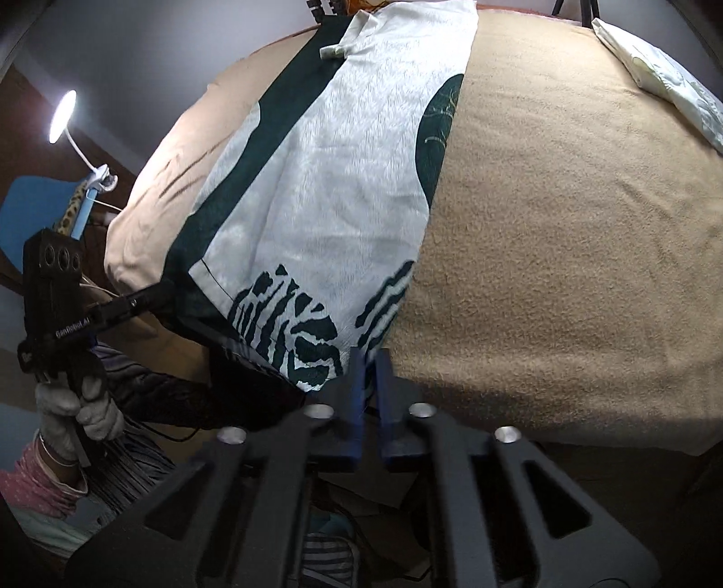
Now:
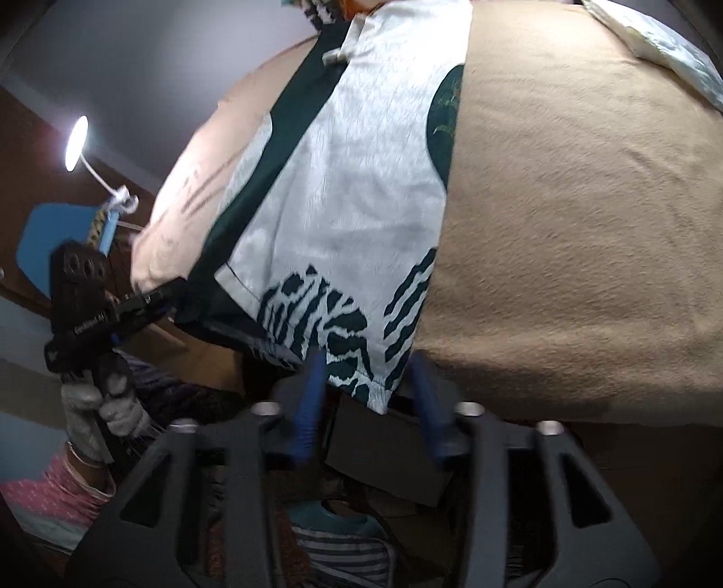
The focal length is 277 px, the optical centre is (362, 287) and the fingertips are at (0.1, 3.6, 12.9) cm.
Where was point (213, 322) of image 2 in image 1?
[188, 319]
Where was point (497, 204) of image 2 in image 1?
[484, 224]
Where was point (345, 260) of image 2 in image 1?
[319, 265]
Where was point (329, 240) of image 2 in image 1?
[304, 243]
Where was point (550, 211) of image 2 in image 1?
[536, 236]
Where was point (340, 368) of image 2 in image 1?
[309, 375]
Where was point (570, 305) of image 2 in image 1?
[547, 332]
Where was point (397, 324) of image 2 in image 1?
[368, 336]
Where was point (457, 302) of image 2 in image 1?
[435, 321]
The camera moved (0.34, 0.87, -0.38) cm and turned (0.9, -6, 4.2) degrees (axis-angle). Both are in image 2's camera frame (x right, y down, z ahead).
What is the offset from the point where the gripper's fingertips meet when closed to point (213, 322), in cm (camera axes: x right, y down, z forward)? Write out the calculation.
In image 1: (188, 319)
Lens distortion: too large to triangulate
Depth by eye ≈ 20.3 cm
Right of the camera ≈ -12.2 cm
Down from the camera ≈ 2.9 cm
From the fingertips = (right, down, depth) − fingertips = (-12.2, 2.9, 20.3) − (0.1, 3.6, 12.9) = (-12.3, -0.7, 7.4) cm
Between the fingers? no
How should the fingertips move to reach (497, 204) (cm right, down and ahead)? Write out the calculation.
In image 1: (484, 224)
Lens distortion: too large to triangulate
Depth by eye ≈ 14.5 cm
Right of the camera ≈ 8.1 cm
Down from the camera ≈ -4.9 cm
From the fingertips = (right, down, depth) − fingertips = (8.1, -4.9, 14.5) − (0.1, 3.6, 12.9) = (8.0, -8.5, 1.6) cm
Between the fingers? no
